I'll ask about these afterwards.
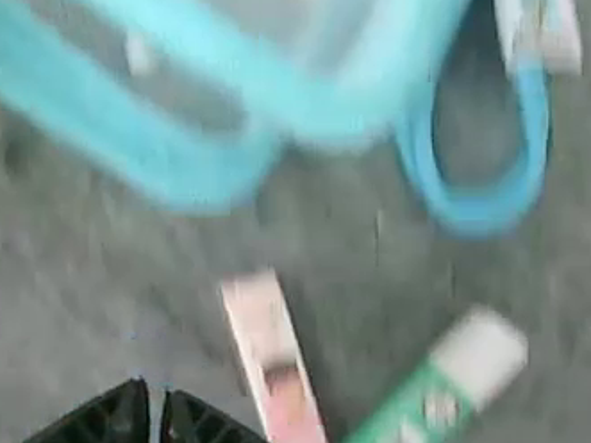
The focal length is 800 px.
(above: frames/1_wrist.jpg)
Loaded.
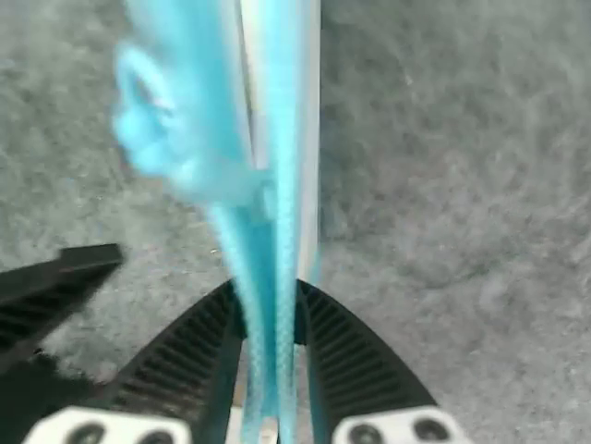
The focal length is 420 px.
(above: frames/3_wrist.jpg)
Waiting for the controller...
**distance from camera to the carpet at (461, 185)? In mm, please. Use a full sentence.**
The camera is separated from the carpet at (461, 185) by 207 mm.

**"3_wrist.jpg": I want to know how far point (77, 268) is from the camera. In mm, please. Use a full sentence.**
The camera depth at point (77, 268) is 93 mm.

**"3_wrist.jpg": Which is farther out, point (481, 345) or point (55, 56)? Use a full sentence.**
Depth comparison of point (481, 345) and point (55, 56): the farther is point (481, 345).

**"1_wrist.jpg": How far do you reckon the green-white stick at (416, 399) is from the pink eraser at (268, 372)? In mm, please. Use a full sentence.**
The estimated distance from the pink eraser at (268, 372) to the green-white stick at (416, 399) is 43 mm.

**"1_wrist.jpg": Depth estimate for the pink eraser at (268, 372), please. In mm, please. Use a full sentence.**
The picture puts the pink eraser at (268, 372) at a depth of 214 mm.

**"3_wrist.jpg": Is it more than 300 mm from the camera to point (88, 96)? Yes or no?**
No.

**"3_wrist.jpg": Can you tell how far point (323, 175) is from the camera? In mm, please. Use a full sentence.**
In camera coordinates, point (323, 175) has a depth of 204 mm.

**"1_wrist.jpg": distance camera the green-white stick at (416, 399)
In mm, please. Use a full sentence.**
The picture puts the green-white stick at (416, 399) at a depth of 224 mm.

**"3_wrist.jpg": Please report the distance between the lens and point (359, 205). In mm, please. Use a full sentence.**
Point (359, 205) is at a depth of 211 mm.

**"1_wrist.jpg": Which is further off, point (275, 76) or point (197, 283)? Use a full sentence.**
Comparing point (197, 283) and point (275, 76), the more distant object is point (197, 283).

